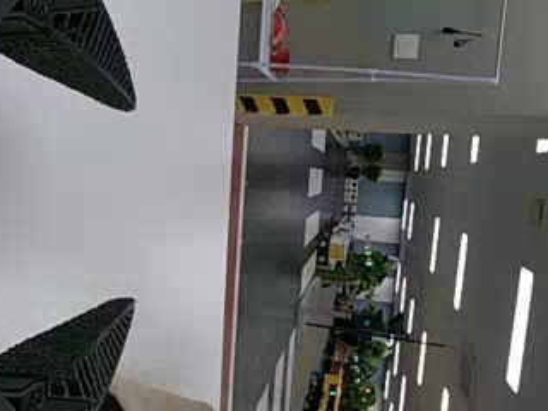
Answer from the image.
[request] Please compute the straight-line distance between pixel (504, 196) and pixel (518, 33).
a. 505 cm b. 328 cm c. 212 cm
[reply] b
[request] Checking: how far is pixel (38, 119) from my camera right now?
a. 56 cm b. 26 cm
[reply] b
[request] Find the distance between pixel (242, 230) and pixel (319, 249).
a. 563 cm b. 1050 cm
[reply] a
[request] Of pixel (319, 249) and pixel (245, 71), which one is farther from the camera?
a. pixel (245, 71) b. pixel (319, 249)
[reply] b
